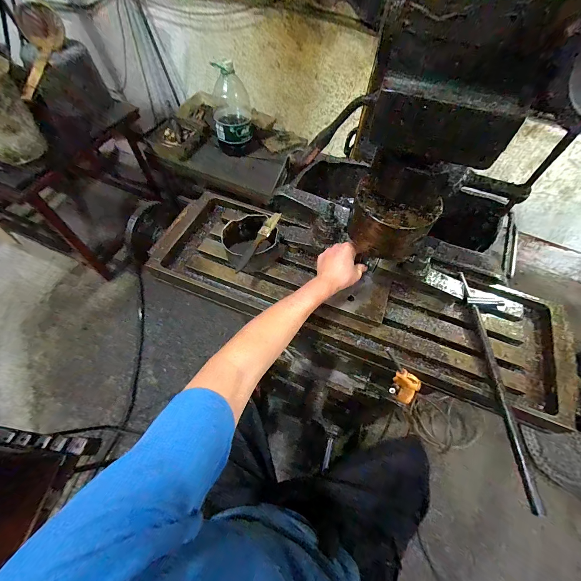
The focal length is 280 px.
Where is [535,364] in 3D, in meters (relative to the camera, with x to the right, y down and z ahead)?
(0.457, 0.138, 0.522)

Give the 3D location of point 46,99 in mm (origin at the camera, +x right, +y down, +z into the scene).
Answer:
(-912, -712, 1045)

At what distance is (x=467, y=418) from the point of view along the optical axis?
119.5 cm

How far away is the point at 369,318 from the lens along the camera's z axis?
50.4cm

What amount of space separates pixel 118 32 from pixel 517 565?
3015 mm

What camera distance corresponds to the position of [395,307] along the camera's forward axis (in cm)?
53.5

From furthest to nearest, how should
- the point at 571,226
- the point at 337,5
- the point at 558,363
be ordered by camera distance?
the point at 571,226 > the point at 337,5 > the point at 558,363

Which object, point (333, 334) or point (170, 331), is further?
point (170, 331)

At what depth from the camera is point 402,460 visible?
55.6 centimetres

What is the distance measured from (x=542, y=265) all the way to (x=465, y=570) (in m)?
1.607

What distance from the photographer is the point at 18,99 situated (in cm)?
94.4

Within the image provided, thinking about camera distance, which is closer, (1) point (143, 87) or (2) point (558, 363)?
(2) point (558, 363)

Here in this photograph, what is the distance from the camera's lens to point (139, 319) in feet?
4.657

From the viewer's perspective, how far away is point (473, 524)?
1.095 metres

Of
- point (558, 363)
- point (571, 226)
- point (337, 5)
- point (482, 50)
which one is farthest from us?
point (571, 226)

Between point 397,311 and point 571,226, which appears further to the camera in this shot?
point 571,226

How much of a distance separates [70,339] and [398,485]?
151.2cm

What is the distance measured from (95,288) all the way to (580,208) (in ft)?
8.159

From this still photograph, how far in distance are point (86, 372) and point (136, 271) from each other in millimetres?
560

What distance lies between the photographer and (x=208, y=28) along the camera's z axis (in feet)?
4.758

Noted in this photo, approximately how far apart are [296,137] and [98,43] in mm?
1133

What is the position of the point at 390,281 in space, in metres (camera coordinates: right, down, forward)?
(0.194, -0.018, 0.543)

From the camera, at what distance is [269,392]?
45.89 inches
